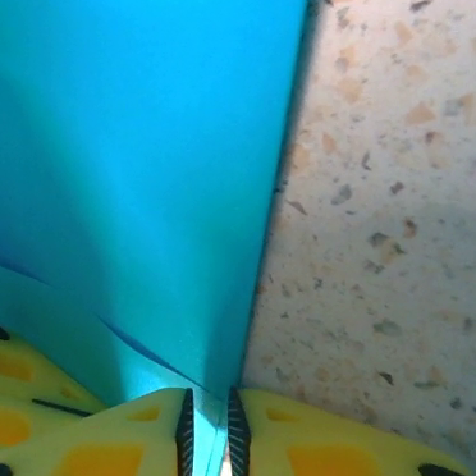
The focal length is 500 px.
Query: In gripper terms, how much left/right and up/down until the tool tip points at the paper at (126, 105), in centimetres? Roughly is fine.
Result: left: 2 centimetres and up: 5 centimetres
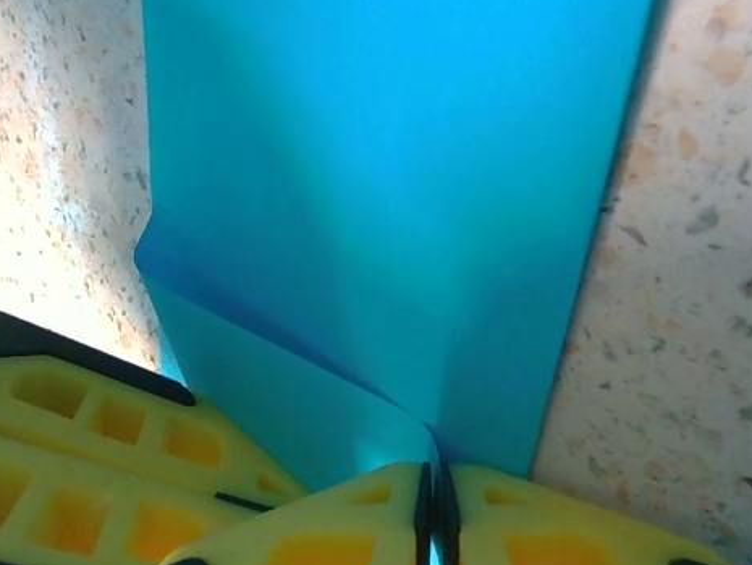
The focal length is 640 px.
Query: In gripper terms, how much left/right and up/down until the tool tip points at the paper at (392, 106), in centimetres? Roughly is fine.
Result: left: 1 centimetre and up: 5 centimetres
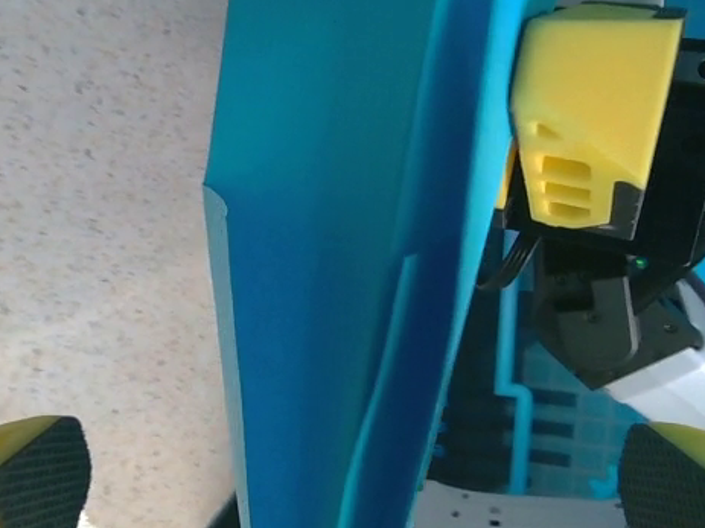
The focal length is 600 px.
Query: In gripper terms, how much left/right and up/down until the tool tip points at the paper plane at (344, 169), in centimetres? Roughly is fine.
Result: left: 0 centimetres and up: 4 centimetres
